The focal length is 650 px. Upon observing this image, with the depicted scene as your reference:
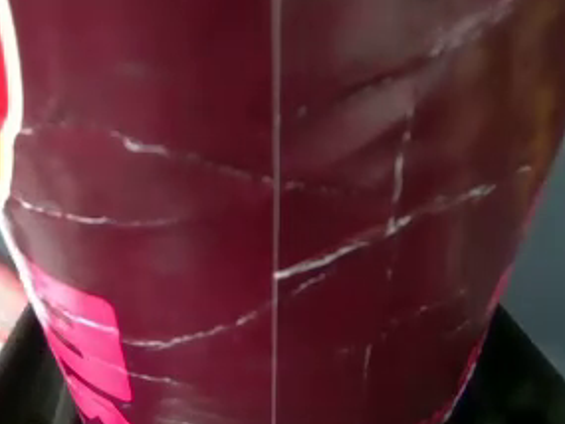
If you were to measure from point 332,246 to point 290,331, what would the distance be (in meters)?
0.011

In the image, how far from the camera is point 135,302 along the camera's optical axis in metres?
0.060

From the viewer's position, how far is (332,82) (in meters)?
0.047

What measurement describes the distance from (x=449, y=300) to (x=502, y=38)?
28 mm

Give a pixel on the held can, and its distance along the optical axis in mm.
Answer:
(274, 195), 52 mm

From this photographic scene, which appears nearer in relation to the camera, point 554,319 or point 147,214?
point 147,214

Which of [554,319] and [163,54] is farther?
[554,319]

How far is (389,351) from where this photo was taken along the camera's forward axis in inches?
2.68

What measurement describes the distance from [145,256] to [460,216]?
0.028 m

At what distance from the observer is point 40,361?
93 mm

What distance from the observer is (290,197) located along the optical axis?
0.053 meters

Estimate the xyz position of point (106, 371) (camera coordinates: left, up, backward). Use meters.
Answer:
(0.019, -0.017, -0.069)

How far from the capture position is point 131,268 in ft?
0.188

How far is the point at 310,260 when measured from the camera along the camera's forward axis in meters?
0.057

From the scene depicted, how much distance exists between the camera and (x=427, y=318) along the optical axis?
0.068 m

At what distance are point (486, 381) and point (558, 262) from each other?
315mm

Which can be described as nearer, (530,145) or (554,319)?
(530,145)

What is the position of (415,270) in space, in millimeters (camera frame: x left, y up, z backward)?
(-12, -6, -62)
